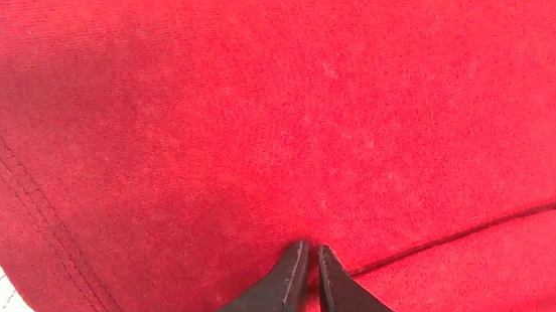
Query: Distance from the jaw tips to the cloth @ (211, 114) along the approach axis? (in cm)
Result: The approach-axis offset between the TCP and the cloth @ (211, 114) is 1.8 centimetres.
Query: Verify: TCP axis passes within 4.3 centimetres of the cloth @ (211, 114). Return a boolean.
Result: false
